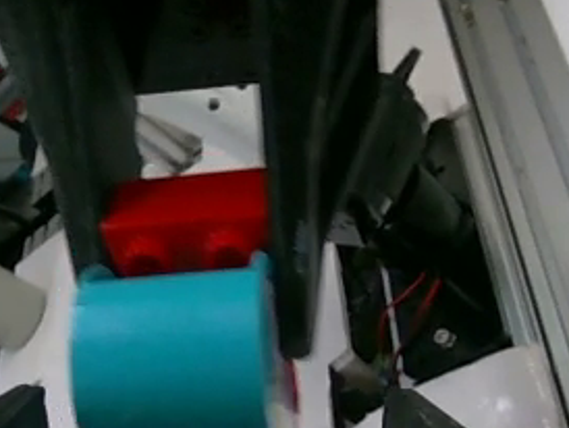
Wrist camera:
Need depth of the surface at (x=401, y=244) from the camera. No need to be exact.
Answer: Looks like 0.52 m.
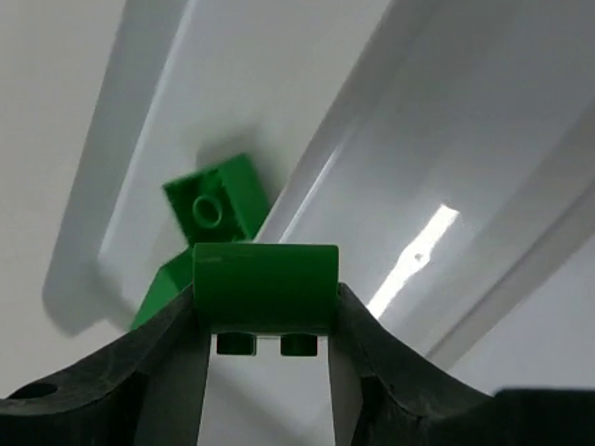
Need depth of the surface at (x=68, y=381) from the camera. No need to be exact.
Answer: Looks like 0.08 m.
